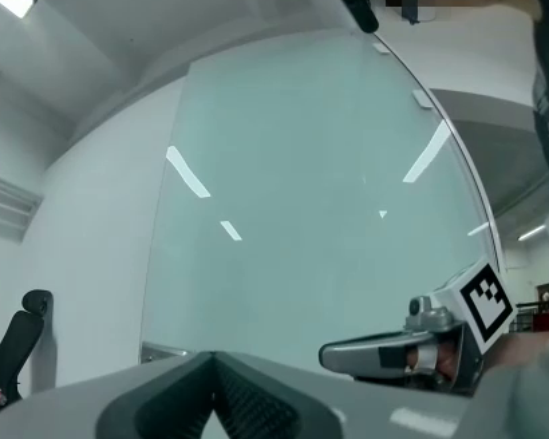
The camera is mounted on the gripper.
camera-to-pixel column 213, row 382 distance (cm): 8
direct distance pixel column 71, row 106–pixel column 85, row 97 (cm): 28
camera depth of pixel column 46, row 281 (cm): 74
pixel column 288, row 375 range from camera (cm): 7
nearest pick (pixel column 71, row 106, pixel column 122, row 114): pixel column 122, row 114
estimated 3D distance, pixel column 122, row 114 to pixel column 213, row 382 (cm): 175
